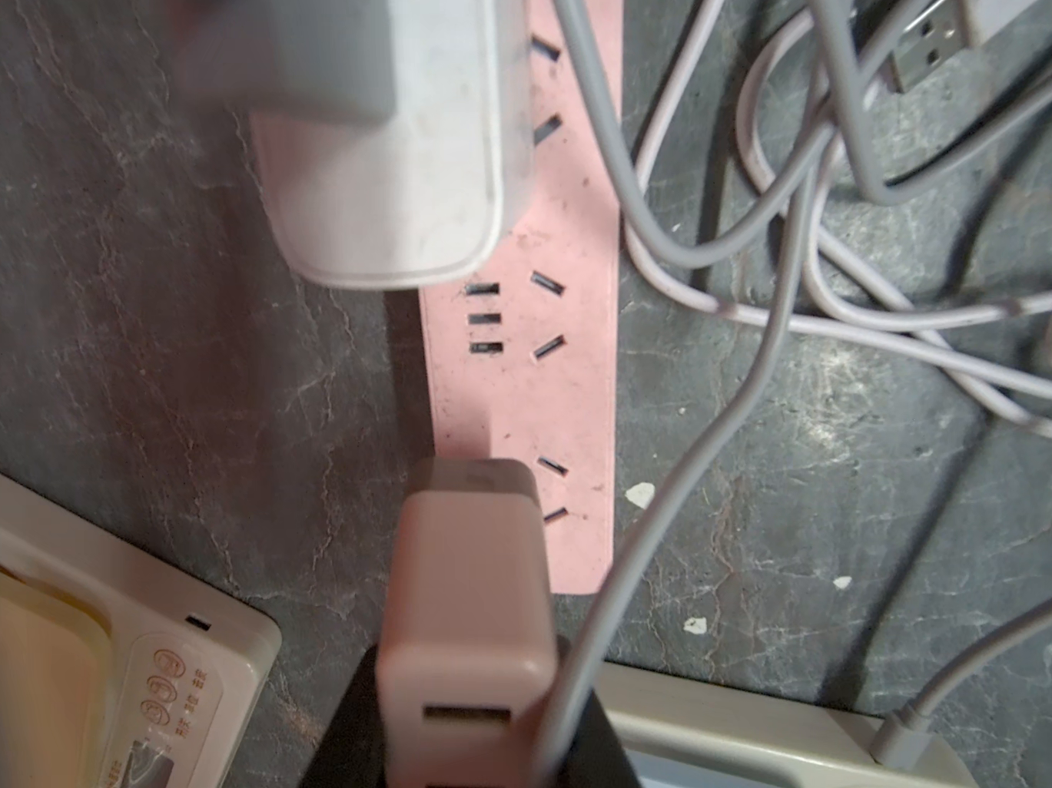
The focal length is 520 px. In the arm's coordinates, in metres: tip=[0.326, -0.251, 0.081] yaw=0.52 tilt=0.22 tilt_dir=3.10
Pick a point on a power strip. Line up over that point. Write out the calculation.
Power strip: at (577, 394)
Spot straight below the gripper: (463, 666)
Error right in the image ≈ 0.019 m
Error up in the image ≈ 0.034 m
Image right, in the arm's axes = (cos(yaw), sin(yaw)) = (cos(0.52), sin(0.52)) = (0.868, 0.497)
Image up, in the arm's axes = (-sin(yaw), cos(yaw)) = (-0.497, 0.868)
Move = error right * image right + error up * image up = 0.019 * (0.868, 0.497) + 0.034 * (-0.497, 0.868) = (0.000, 0.039) m
Goal = tip + move = (0.326, -0.251) + (0.000, 0.039) = (0.326, -0.212) m
Length of the move = sqrt(0.000^2 + 0.039^2) = 0.039 m
Lined up already (within 0.02 m)? 0.039 >= 0.02, so no
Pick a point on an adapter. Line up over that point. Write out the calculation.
Adapter: at (466, 578)
Spot straight below the gripper: (463, 666)
Error right in the image ≈ 0.002 m
Error up in the image ≈ 0.025 m
Image right, in the arm's axes = (cos(yaw), sin(yaw)) = (cos(0.52), sin(0.52)) = (0.868, 0.497)
Image up, in the arm's axes = (-sin(yaw), cos(yaw)) = (-0.497, 0.868)
Move = error right * image right + error up * image up = 0.002 * (0.868, 0.497) + 0.025 * (-0.497, 0.868) = (-0.011, 0.023) m
Goal = tip + move = (0.326, -0.251) + (-0.011, 0.023) = (0.315, -0.228) m
Length of the move = sqrt((-0.011)^2 + 0.023^2) = 0.025 m
Lined up already (within 0.02 m)? 0.025 >= 0.02, so no
